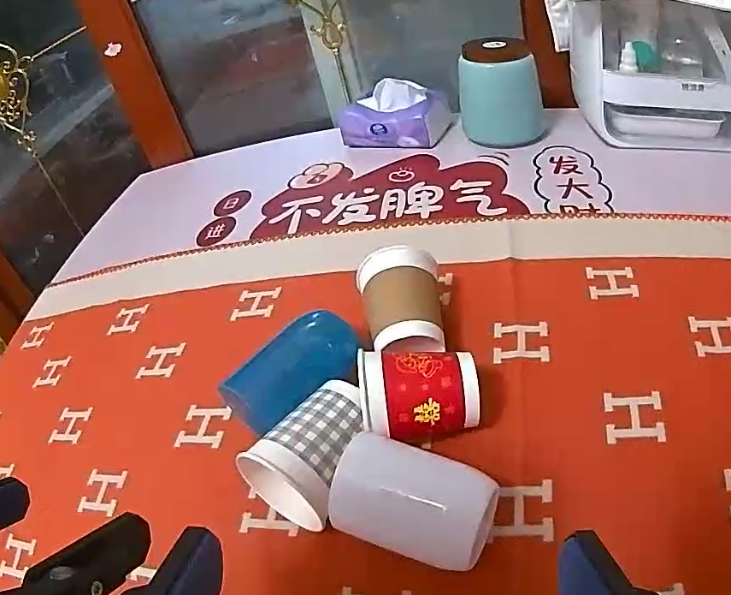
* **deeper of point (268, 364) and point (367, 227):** point (367, 227)
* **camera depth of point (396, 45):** 31.8 in
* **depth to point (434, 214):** 23.7 in
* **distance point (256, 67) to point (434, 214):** 18.8 in
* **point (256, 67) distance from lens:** 33.3 in
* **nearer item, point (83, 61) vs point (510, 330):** point (510, 330)
